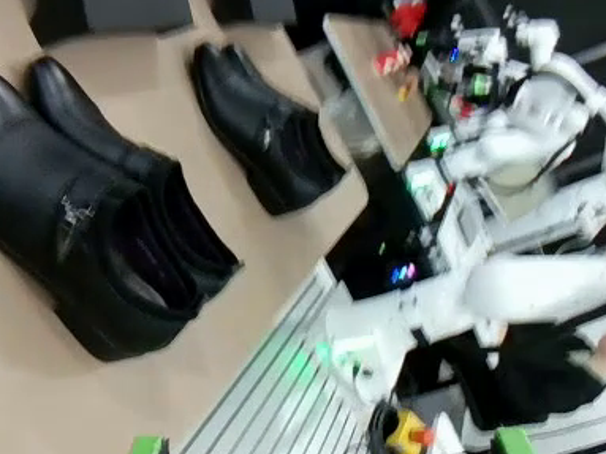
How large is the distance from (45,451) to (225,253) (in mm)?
225

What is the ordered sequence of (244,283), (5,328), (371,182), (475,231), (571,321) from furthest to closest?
(475,231) > (371,182) > (571,321) > (244,283) > (5,328)

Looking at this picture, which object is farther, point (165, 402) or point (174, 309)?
point (165, 402)

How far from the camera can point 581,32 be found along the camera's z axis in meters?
4.14

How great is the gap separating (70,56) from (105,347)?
31.4 cm

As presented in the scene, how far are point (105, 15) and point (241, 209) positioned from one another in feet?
1.01

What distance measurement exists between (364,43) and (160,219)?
200.8 cm

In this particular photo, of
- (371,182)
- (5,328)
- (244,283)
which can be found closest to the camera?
(5,328)

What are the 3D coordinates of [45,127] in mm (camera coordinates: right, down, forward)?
(-201, -81, 415)

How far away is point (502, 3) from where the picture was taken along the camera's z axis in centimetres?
431.8

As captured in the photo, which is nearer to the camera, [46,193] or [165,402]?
[46,193]

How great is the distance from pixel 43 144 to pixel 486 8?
15.316ft

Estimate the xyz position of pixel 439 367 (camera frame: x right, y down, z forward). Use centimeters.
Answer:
(65.6, 67.4, 265.4)

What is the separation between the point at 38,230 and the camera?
0.38m

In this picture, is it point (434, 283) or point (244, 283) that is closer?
point (244, 283)

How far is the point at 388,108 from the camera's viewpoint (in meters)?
2.16

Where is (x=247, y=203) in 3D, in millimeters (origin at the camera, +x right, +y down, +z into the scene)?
(-73, -32, 752)

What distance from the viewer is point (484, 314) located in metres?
0.93

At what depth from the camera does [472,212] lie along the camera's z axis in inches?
108.31

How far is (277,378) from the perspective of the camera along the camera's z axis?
0.90m

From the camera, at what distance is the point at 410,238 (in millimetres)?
2098

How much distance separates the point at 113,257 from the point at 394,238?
1791 mm

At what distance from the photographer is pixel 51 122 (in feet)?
1.47
